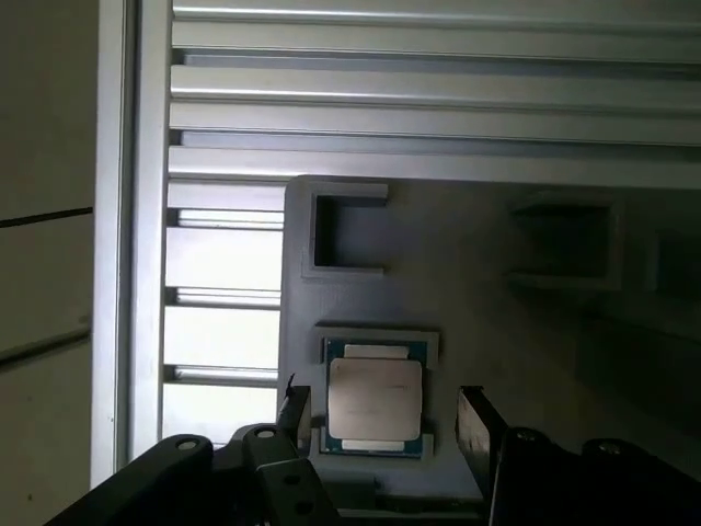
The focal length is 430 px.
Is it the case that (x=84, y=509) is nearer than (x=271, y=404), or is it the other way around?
(x=84, y=509)

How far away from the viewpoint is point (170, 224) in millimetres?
218

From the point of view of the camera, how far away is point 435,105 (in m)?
0.212

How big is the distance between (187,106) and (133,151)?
0.037m

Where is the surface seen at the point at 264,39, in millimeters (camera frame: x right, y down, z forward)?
(-43, -113, 212)

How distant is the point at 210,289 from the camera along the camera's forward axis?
21.8 cm

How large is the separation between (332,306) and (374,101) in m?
0.103

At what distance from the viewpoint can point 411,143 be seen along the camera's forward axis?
0.699 feet

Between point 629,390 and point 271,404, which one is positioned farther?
point 271,404

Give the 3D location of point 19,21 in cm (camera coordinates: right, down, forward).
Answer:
(-79.9, -59.3, 103.3)

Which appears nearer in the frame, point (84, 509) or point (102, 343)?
point (84, 509)

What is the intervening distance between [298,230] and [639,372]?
0.153m

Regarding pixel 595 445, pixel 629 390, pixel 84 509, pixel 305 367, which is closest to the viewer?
pixel 84 509

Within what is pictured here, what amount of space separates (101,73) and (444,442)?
248 millimetres

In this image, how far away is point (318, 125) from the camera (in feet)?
0.699

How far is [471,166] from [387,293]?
7.4 centimetres

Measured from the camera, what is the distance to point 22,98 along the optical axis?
103.6 centimetres

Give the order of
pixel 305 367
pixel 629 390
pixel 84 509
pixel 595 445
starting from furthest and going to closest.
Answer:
pixel 305 367, pixel 629 390, pixel 595 445, pixel 84 509

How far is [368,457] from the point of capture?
0.687ft

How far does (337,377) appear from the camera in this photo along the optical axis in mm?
196

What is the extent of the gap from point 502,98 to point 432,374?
13.9 centimetres

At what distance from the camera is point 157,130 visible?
0.214 metres

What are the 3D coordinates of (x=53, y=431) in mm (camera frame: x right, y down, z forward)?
(-749, 409, 1074)
